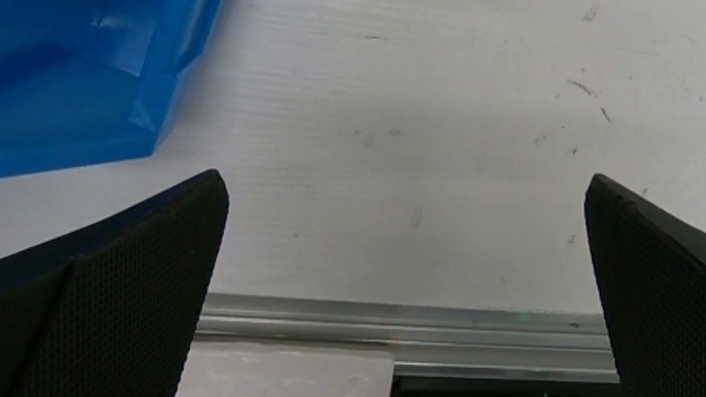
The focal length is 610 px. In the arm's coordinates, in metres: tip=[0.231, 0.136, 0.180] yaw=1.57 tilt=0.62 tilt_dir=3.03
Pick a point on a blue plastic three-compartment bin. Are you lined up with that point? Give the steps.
Blue plastic three-compartment bin: at (61, 73)
Where the gripper would land if lowered straight down: (394, 62)
Gap right in the picture ≈ -0.149 m
Gap up in the picture ≈ 0.003 m
Picture right, in the arm's axes = (cos(yaw), sin(yaw)) = (cos(1.57), sin(1.57)) = (0.001, 1.000)
Picture up, in the arm's axes = (-sin(yaw), cos(yaw)) = (-1.000, 0.001)
Move = gap right * picture right + gap up * picture up = -0.149 * (0.001, 1.000) + 0.003 * (-1.000, 0.001) = (-0.003, -0.149) m
Goal = tip + move = (0.231, 0.136) + (-0.003, -0.149) = (0.228, -0.013) m
Distance to move = sqrt((-0.003)^2 + (-0.149)^2) = 0.149 m
Lined up (within 0.02 m)? 0.149 >= 0.02, so no
